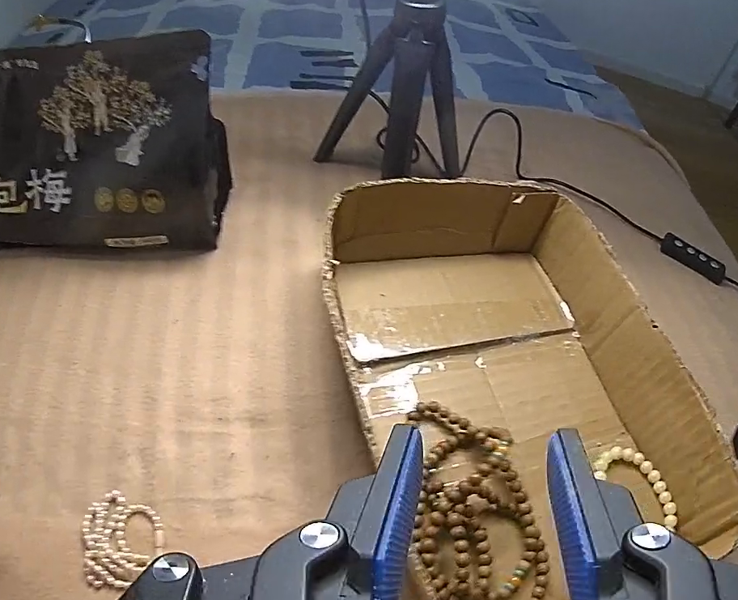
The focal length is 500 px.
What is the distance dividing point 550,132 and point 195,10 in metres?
0.553

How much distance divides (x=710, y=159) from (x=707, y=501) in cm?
149.9

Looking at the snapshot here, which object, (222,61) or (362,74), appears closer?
(362,74)

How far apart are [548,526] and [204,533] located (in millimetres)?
176

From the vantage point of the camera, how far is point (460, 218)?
0.331 meters

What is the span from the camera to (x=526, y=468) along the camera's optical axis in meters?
0.253

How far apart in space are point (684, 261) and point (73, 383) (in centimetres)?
49.0

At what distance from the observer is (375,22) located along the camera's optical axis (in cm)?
67.1

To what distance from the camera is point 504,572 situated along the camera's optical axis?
211 millimetres

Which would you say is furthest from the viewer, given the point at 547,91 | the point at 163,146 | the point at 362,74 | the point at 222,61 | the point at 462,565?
the point at 547,91

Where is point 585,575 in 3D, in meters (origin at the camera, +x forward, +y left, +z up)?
(0.068, -0.034, -0.046)

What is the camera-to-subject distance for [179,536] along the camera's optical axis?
0.216m

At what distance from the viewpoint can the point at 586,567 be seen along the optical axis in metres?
0.068

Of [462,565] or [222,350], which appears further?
[222,350]

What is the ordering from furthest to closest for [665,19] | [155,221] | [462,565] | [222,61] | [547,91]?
[665,19], [547,91], [222,61], [155,221], [462,565]

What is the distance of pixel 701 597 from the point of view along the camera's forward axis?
0.173 ft

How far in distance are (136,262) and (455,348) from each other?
0.223 m

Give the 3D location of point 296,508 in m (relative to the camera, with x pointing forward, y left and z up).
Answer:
(0.234, 0.040, -0.103)

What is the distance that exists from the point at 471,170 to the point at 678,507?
0.323 metres

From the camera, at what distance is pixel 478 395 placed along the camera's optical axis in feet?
0.921

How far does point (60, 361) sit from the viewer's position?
26.6cm

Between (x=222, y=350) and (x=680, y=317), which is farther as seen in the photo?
(x=680, y=317)

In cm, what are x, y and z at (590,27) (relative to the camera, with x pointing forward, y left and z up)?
(145.2, -72.8, 98.3)
